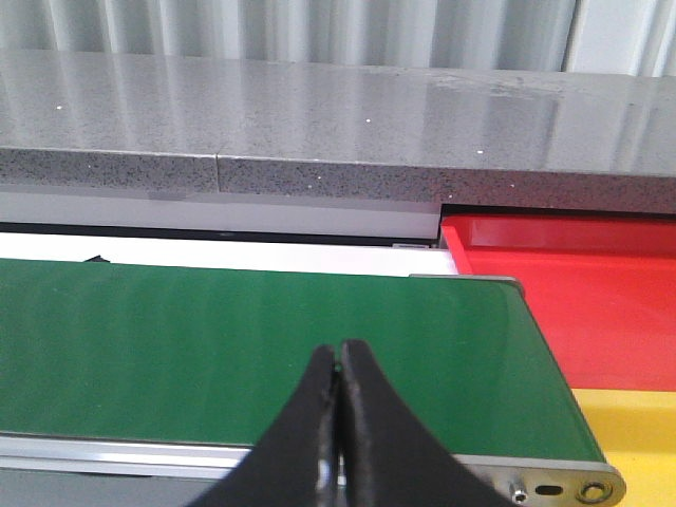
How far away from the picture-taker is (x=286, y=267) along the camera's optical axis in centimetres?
50.6

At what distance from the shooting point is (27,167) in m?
0.511

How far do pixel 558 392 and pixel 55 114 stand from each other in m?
0.589

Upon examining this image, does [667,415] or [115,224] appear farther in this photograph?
[115,224]

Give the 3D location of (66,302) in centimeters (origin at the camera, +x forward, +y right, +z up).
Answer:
(32.2, -16.5, -3.8)

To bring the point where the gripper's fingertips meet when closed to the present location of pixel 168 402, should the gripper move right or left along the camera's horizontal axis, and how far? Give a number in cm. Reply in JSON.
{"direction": "left", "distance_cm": 8.3}

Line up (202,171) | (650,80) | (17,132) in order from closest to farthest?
(202,171), (17,132), (650,80)

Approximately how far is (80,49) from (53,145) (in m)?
0.548

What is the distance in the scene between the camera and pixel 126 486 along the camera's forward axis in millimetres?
241

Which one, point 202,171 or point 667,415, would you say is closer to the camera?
point 667,415

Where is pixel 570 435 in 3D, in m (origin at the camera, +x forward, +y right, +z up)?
(0.241, 0.108, -0.089)

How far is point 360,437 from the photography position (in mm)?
76

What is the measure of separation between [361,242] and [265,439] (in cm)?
48.5

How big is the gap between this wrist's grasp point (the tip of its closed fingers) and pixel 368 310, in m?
0.208

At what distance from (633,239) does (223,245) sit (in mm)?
416

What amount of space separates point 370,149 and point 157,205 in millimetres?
227

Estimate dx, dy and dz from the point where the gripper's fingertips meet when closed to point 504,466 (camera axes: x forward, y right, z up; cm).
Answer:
(10.9, 7.0, -6.5)

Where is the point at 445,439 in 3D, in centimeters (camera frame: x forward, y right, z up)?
(23.7, 5.0, -9.0)

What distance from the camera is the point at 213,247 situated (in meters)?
0.538

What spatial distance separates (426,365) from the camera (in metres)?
0.280

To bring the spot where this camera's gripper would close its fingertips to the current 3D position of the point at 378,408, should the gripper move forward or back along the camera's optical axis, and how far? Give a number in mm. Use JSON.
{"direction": "back", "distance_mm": 33}

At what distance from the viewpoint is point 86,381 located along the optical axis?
0.864ft

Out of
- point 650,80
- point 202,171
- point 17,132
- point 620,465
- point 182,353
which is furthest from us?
point 650,80

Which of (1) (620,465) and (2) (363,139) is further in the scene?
(2) (363,139)

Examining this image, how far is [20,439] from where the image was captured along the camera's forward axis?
234 millimetres

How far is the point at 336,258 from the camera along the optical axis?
52.5 cm

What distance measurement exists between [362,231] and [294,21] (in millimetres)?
540
